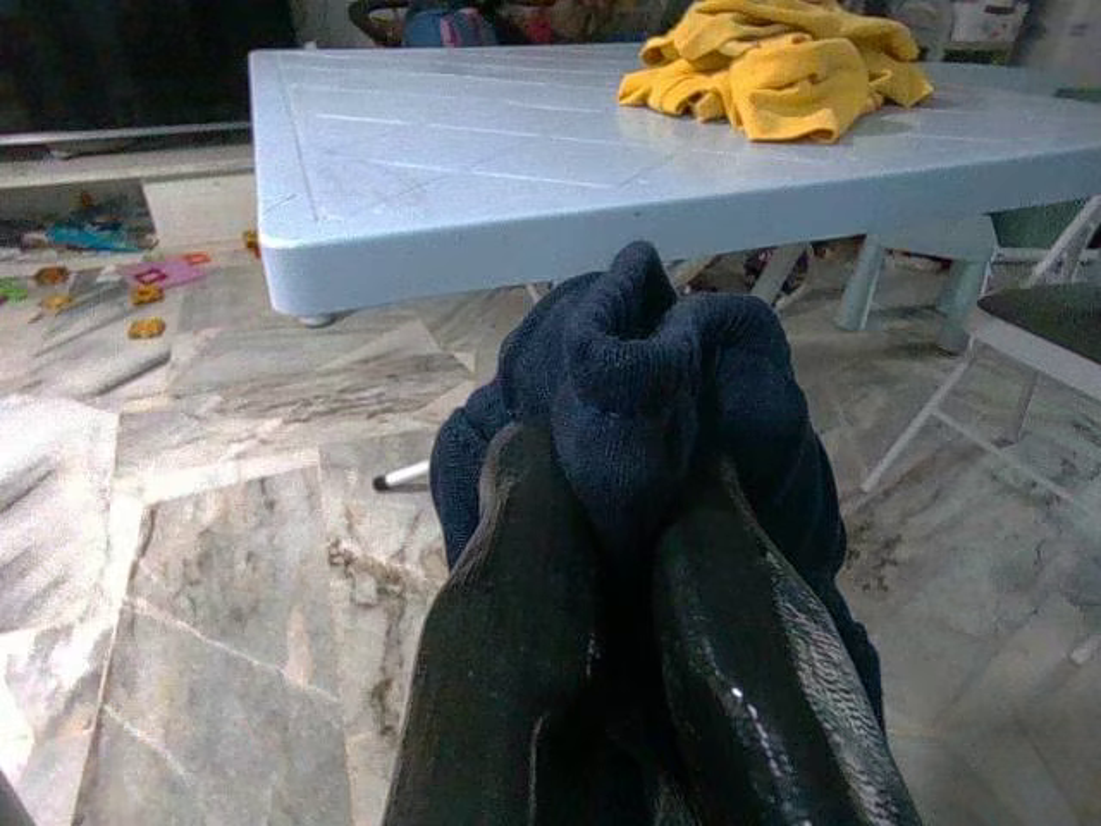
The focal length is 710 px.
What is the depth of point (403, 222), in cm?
38.2
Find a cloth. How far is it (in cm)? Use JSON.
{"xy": [788, 69], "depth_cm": 53.1}
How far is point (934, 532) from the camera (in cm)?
120.4
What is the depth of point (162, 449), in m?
1.328
